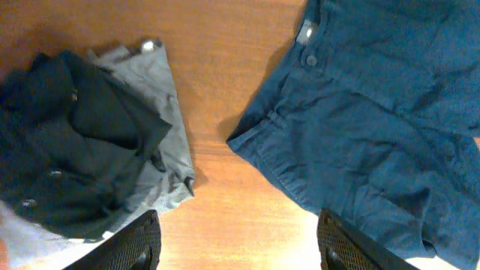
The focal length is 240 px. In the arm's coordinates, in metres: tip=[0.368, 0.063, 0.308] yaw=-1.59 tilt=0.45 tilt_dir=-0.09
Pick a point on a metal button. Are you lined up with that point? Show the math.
Metal button: pixel (312, 61)
Where the gripper would land: (234, 153)
Error right in the image ≈ 0.128 m
Error up in the image ≈ 0.154 m
Image right, in the arm's axes = (cos(yaw), sin(yaw)) = (cos(-1.59), sin(-1.59)) = (-0.019, -1.000)
Image up, in the arm's axes = (-sin(yaw), cos(yaw)) = (1.000, -0.019)
Move = error right * image right + error up * image up = 0.128 * (-0.019, -1.000) + 0.154 * (1.000, -0.019) = (0.152, -0.131) m
Target = tip + move = (0.368, 0.063) + (0.152, -0.131) = (0.520, -0.068) m
Distance to move = sqrt(0.152^2 + (-0.131)^2) = 0.201 m
Lined up (within 0.02 m)? 0.201 >= 0.02, so no
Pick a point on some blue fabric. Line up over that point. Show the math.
Blue fabric: pixel (358, 126)
Where the gripper would land: (234, 153)
Error right in the image ≈ 0.207 m
Error up in the image ≈ 0.047 m
Image right, in the arm's axes = (cos(yaw), sin(yaw)) = (cos(-1.59), sin(-1.59)) = (-0.019, -1.000)
Image up, in the arm's axes = (-sin(yaw), cos(yaw)) = (1.000, -0.019)
Move = error right * image right + error up * image up = 0.207 * (-0.019, -1.000) + 0.047 * (1.000, -0.019) = (0.043, -0.208) m
Target = tip + move = (0.368, 0.063) + (0.043, -0.208) = (0.411, -0.145) m
Distance to move = sqrt(0.043^2 + (-0.208)^2) = 0.212 m
Lined up before the move (within 0.02 m)? 0.212 >= 0.02, so no
